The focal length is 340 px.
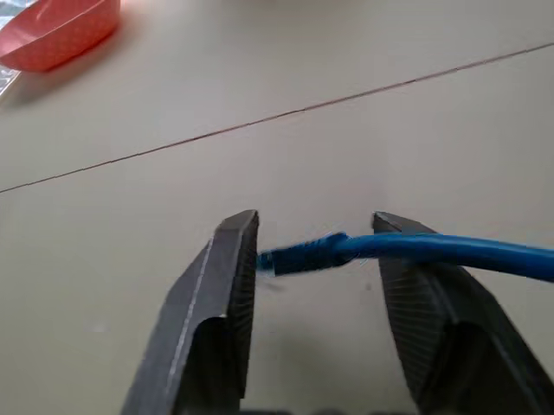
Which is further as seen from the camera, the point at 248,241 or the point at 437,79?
the point at 437,79

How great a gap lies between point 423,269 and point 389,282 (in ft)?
0.060

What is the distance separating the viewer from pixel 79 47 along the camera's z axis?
36.6 cm

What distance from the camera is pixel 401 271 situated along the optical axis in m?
0.077

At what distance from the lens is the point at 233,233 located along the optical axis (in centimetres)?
7.7

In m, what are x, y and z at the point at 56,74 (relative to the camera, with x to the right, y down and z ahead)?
(-0.234, -0.144, 0.366)

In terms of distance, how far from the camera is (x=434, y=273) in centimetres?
6.7

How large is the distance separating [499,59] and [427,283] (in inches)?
6.03

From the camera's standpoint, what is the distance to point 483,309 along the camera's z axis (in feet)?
0.200

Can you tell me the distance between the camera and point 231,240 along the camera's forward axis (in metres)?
0.075

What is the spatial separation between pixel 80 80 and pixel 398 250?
0.366 meters

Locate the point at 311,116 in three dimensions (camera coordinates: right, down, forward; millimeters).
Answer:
(21, -49, 182)

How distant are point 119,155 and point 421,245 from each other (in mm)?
209

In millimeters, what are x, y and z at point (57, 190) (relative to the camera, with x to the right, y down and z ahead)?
(-147, -11, 230)

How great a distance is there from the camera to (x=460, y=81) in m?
0.162

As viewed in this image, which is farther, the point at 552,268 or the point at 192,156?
the point at 192,156

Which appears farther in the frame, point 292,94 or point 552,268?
point 292,94

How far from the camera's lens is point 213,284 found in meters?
0.064

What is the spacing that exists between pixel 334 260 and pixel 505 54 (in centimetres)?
15.3

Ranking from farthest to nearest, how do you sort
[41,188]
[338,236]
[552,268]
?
[41,188] > [338,236] > [552,268]

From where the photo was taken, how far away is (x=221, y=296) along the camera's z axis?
6.2 centimetres

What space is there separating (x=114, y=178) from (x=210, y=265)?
6.70 inches

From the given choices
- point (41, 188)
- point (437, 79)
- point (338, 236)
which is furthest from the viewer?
point (41, 188)
